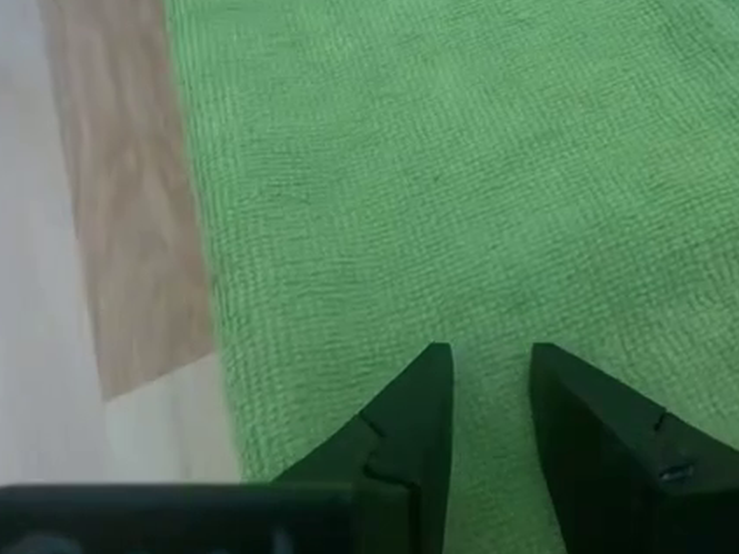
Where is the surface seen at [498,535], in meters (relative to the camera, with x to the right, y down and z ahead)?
(0.024, 0.048, 0.104)

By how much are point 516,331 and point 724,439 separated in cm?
4.4

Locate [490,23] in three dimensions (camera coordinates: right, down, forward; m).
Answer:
(0.033, -0.070, 0.152)

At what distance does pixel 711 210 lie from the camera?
116mm

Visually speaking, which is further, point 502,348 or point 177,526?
point 502,348

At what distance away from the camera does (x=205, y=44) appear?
0.569 feet

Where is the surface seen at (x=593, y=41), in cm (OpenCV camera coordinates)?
(5.9, -6.2, 14.2)

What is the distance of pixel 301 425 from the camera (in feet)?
0.397

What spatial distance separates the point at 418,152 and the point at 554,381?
7.3 centimetres

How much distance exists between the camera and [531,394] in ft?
0.353

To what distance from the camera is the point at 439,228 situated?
131 millimetres

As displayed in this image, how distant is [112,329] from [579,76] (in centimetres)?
13.0

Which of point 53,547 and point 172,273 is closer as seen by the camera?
point 53,547

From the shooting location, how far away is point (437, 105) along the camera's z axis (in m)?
0.145

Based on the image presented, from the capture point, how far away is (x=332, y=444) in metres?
0.067

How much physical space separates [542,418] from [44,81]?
0.578ft

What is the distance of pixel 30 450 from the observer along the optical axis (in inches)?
5.29

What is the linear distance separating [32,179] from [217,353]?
8.2 centimetres

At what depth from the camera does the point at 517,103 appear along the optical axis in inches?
5.49

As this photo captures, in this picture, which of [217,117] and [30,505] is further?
[217,117]

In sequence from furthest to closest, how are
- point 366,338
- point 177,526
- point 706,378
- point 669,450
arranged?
point 366,338, point 706,378, point 669,450, point 177,526

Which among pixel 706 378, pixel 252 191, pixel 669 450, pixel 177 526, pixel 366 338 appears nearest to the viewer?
pixel 177 526

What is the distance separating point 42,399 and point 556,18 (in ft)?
0.521
